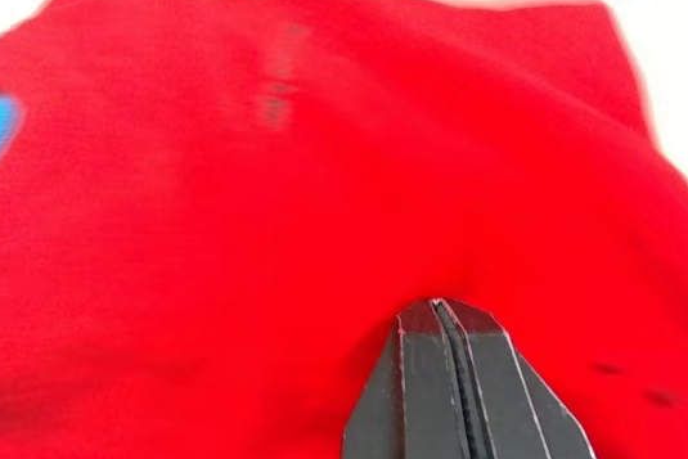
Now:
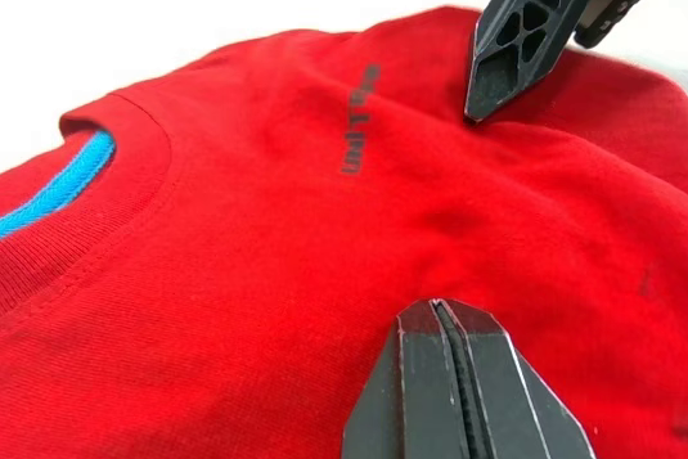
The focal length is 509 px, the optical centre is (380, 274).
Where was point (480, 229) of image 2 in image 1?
[423, 195]
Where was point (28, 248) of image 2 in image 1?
out of view
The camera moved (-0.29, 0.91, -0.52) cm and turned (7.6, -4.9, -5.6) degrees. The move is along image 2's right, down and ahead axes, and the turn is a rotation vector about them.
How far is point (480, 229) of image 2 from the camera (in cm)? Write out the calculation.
Match in image 1: (423, 195)
Lens distortion: small
With the camera's turn undone = (423, 195) rotated by (-7.6, 4.9, 5.6) degrees = (471, 269)
Shift in y = 269 - 229 = 40 px
Pixels from centre = 269 - 274 = -5 px
Depth = (focal length * move down - pixels from centre * move ahead) / shift = (509 * 0.91 - (-5) * (-0.52)) / 40 = (463.19 - 2.6) / 40 = 460.59 / 40 = 11.5 cm
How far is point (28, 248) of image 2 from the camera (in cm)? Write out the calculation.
Match in image 1: out of view, so can't triangulate
Depth by eye: about 10.6 cm
